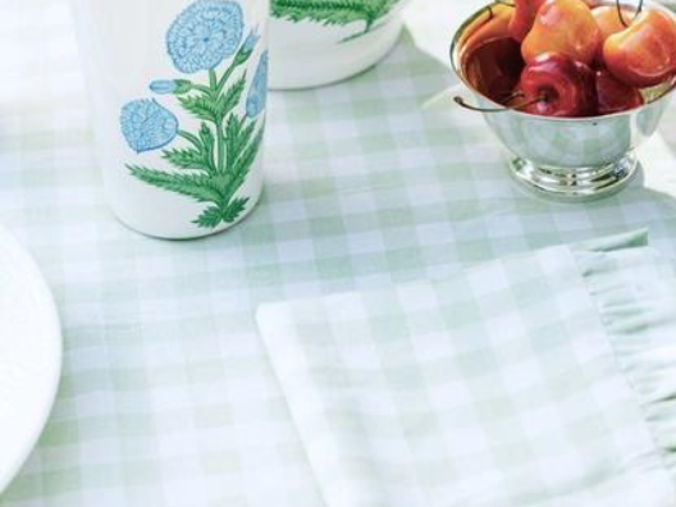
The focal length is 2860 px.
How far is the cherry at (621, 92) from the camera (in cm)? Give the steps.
Edge pixels: (595, 97), (642, 97)
True span ≈ 1.9 cm
Span in the image = 642 - 595 = 47 px
Depth = focal length * true span / span in the image = 2860 * 1.9 / 47 = 115.6 cm
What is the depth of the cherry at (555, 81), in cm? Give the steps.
Edge pixels: (516, 87), (595, 87)
True span ≈ 3.1 cm
Span in the image = 595 - 516 = 79 px
Depth = focal length * true span / span in the image = 2860 * 3.1 / 79 = 112.2 cm
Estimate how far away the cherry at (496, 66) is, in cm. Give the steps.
Edge pixels: (502, 37), (502, 105)
True span ≈ 2.8 cm
Span in the image = 105 - 37 = 68 px
Depth = focal length * true span / span in the image = 2860 * 2.8 / 68 = 117.8 cm
